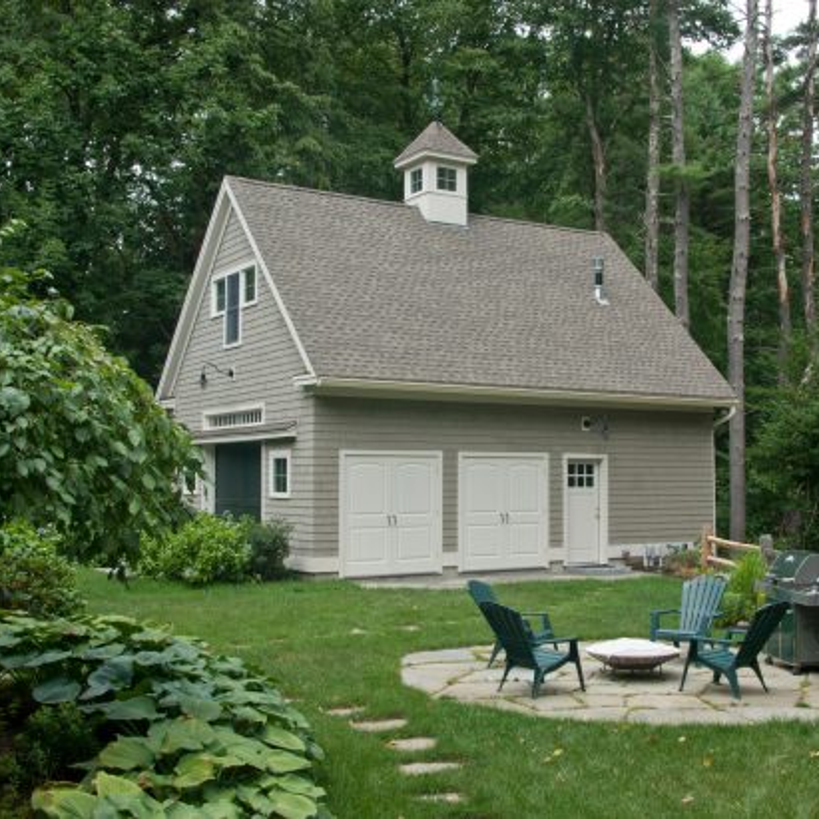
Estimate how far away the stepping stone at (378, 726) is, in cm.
717.0
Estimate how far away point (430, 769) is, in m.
6.20
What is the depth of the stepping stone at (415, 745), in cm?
671.1
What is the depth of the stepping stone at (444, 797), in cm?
566.4
